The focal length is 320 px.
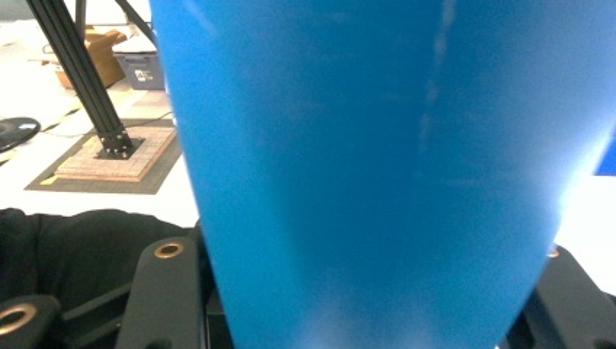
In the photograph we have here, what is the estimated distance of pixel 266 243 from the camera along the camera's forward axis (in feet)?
0.18

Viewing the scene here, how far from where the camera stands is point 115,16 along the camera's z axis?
3.04 m

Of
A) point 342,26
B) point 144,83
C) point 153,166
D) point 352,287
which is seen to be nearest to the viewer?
point 342,26

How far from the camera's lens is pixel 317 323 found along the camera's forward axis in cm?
6.5

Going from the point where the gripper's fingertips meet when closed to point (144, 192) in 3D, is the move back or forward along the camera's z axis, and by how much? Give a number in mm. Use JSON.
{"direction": "forward", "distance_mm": 1442}

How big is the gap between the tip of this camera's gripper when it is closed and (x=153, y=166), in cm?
182.1

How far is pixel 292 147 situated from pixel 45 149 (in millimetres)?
2614

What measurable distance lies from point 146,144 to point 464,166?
2.07m

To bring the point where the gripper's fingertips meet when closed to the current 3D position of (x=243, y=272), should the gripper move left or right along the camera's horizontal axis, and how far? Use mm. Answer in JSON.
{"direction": "left", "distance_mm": 21}

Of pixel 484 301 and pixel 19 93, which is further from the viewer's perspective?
pixel 19 93

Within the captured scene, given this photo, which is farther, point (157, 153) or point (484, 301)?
point (157, 153)

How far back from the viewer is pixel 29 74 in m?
2.88

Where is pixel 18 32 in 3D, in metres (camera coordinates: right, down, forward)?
(-3.106, -1.519, 3.380)

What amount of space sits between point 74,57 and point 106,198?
0.73 m

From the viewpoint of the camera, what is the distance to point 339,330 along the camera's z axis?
2.61 inches

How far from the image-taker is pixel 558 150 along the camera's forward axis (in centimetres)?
4.6

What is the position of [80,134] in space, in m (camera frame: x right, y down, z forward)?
(-1.499, -0.263, 2.071)

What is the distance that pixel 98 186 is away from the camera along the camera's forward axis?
5.371ft

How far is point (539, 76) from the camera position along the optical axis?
0.04 meters

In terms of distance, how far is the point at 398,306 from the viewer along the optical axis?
61 millimetres

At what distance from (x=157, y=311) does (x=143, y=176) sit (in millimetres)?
1792

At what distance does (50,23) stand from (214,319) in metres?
1.98

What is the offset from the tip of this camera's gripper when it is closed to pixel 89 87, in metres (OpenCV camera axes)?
(-1.164, -0.463, 1.546)

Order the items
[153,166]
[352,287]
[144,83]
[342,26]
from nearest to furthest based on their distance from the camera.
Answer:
[342,26], [352,287], [153,166], [144,83]

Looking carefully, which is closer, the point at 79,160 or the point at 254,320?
the point at 254,320

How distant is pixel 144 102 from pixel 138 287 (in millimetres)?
2672

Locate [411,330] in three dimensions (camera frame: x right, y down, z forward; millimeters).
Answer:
(22, 33, 67)
